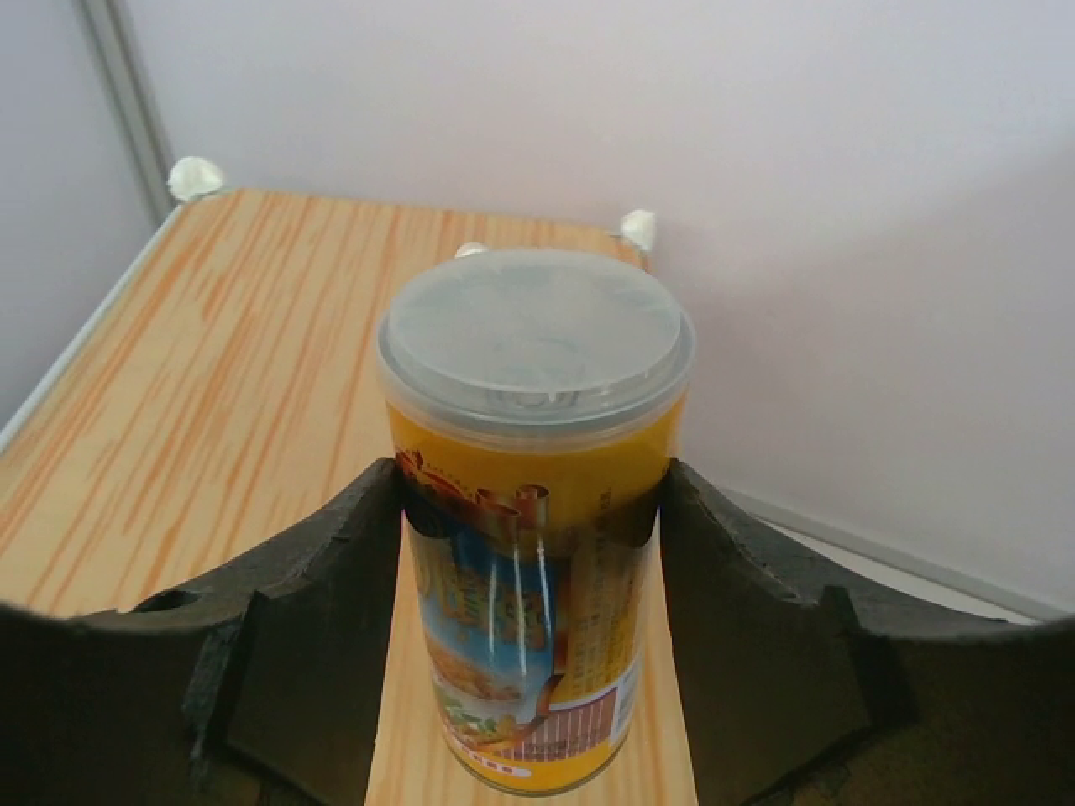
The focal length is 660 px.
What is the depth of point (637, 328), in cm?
12.6
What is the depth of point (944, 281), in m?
0.504
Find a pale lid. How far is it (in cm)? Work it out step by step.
Position in the image: (513, 343)
Edge pixels: (378, 343), (694, 343)
Size in pixels = 694 − 378 = 316 px
Physical size ≈ 6.0 cm
Depth = focal length × physical size ÷ size in pixels = 660 × 6.0 ÷ 316 = 12.5 cm
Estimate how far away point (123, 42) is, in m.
0.609
